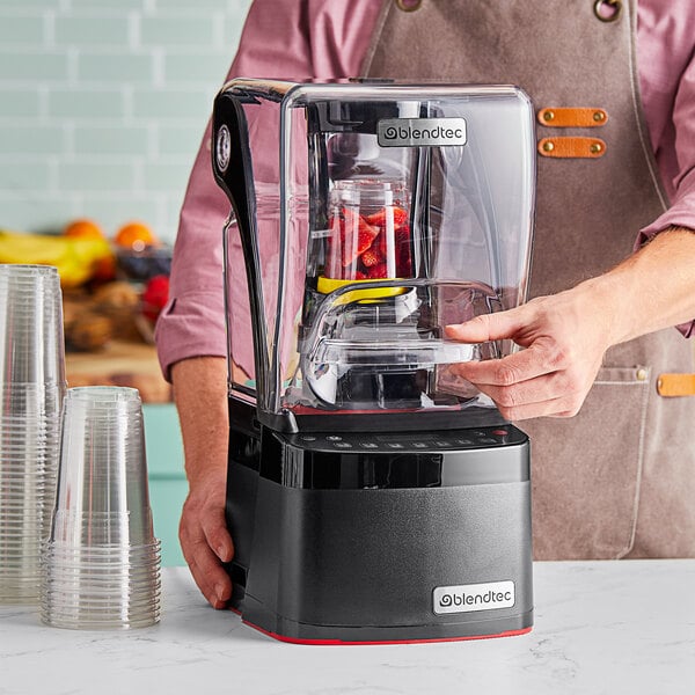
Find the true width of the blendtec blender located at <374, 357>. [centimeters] approx. 22.1 cm
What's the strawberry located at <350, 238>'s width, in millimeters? approx. 28 mm
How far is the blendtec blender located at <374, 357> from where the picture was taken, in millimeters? approx. 1581 mm
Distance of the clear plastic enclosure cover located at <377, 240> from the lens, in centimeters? approx. 159.0 cm
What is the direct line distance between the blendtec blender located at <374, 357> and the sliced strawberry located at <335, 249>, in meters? approx. 0.092 m
